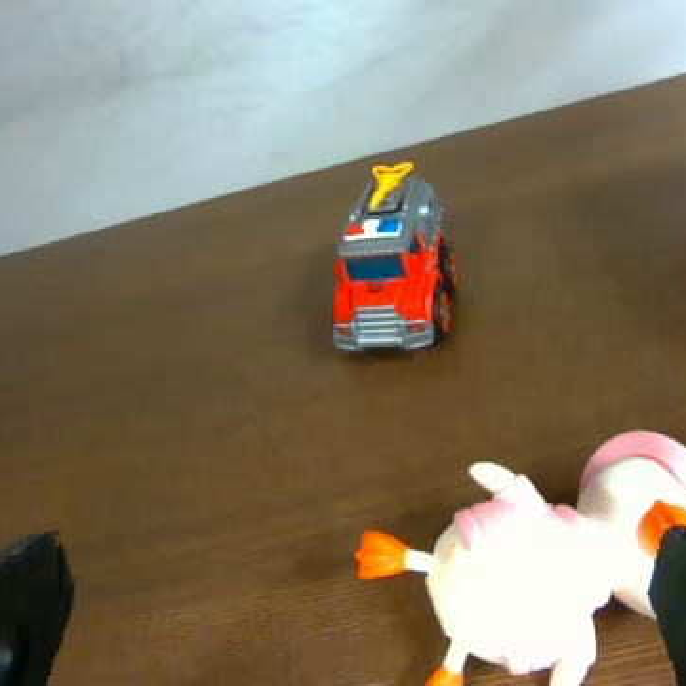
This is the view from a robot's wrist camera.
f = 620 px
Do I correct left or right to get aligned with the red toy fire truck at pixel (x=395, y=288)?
right
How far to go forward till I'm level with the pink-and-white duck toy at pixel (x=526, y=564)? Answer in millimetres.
71 mm
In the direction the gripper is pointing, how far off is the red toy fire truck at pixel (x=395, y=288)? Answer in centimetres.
23.5 cm
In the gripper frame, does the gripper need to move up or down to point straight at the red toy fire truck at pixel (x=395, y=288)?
down
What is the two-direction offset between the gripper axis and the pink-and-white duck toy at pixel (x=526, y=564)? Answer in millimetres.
right: 51 mm, down: 73 mm
